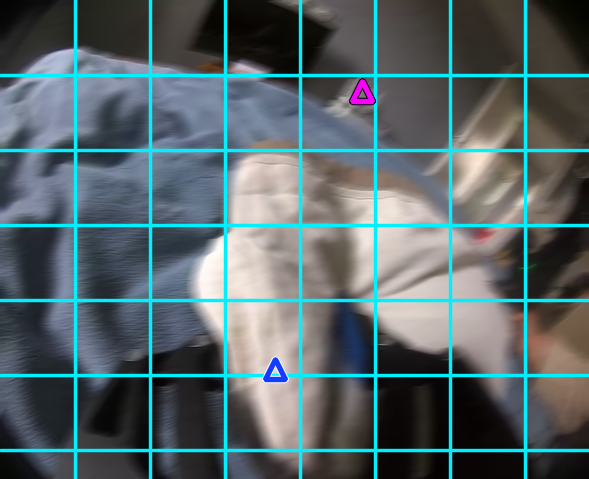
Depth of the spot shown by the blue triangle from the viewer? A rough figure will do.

approximately 76 mm

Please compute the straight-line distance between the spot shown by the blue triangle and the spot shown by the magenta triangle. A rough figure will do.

approximately 1741 mm

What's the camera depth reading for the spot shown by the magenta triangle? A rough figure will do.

approximately 1312 mm

